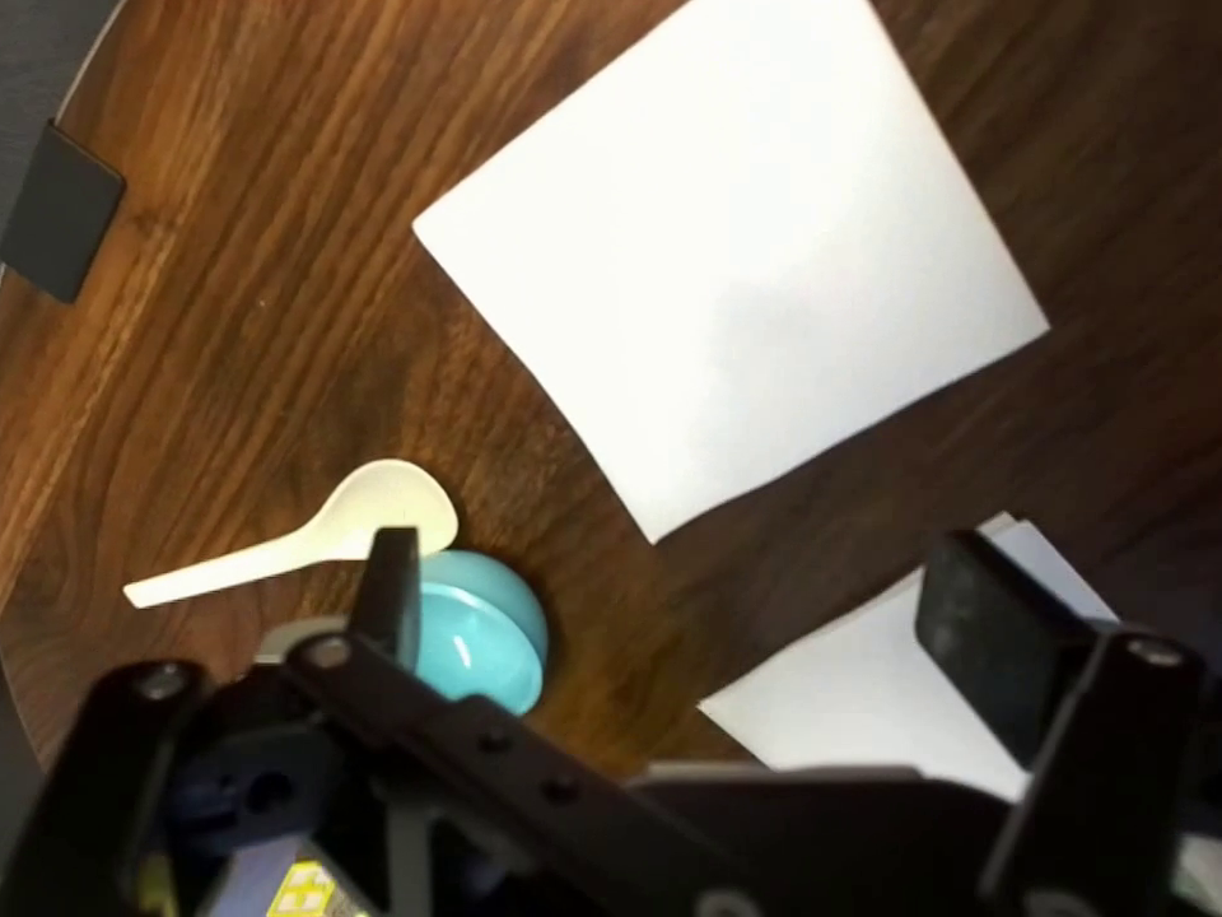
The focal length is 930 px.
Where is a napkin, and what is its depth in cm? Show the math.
Location: (719, 246)
Endpoints: (521, 360), (937, 127)
Size in the image = √((937 − 521)² + (360 − 127)²) = 477 px
True size ≈ 12.2 cm
Depth = focal length × true size / size in the image = 930 × 12.2 / 477 = 23.8 cm
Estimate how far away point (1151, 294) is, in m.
0.234
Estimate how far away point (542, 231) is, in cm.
25.6
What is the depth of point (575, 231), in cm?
25.5
